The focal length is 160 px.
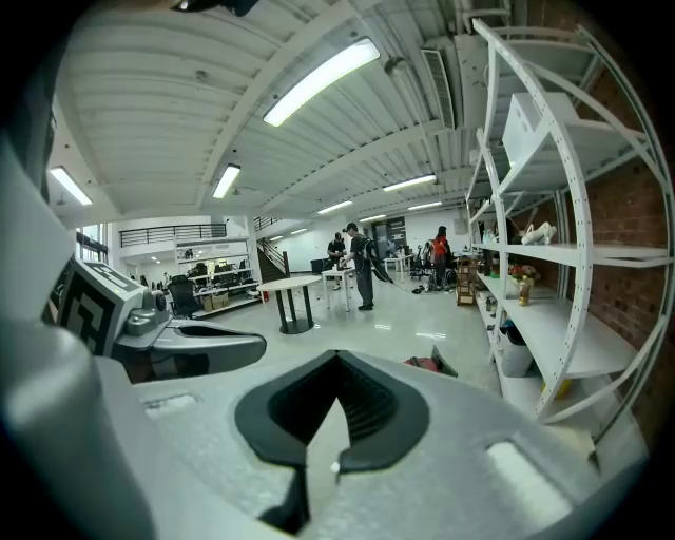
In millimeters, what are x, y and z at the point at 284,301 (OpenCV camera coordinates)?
(-1445, 764, 4098)

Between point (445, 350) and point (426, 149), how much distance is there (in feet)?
11.084

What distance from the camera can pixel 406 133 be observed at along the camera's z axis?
6.071ft

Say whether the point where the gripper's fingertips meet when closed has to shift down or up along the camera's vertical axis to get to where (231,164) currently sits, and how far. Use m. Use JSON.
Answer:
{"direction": "up", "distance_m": 1.581}

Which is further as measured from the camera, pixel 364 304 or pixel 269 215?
pixel 269 215

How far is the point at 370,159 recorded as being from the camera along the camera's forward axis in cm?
280.7

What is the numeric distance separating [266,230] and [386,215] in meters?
4.196

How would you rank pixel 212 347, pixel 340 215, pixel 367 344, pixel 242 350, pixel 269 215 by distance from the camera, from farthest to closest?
pixel 340 215, pixel 269 215, pixel 367 344, pixel 242 350, pixel 212 347

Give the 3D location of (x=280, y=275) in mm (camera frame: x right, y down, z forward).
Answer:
(-2135, 123, 5633)

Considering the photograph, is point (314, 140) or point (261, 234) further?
point (261, 234)

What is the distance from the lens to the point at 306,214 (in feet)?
16.631

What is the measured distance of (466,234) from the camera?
4561 millimetres

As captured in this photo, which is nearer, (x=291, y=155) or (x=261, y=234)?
(x=291, y=155)

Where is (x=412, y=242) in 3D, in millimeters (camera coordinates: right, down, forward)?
(2571, -1053, 5186)

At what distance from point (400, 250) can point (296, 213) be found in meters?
3.681

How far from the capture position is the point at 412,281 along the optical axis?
4.629m

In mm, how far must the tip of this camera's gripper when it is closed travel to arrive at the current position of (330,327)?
2366

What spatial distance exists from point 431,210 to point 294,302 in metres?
5.245

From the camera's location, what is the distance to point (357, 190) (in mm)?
4322

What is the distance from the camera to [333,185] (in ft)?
12.513

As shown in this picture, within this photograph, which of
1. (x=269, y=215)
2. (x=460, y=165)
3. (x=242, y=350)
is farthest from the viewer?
(x=269, y=215)

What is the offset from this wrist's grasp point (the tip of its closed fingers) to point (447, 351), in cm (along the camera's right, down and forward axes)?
(110.8, 74.8, 122.7)

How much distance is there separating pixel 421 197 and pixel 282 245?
203.97 inches

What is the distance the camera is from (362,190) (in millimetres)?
4365

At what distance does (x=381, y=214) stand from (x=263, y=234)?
13.585 feet

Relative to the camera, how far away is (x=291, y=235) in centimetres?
545.0

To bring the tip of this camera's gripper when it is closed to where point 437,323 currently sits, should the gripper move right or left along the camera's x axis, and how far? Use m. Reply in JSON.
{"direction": "right", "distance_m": 1.367}
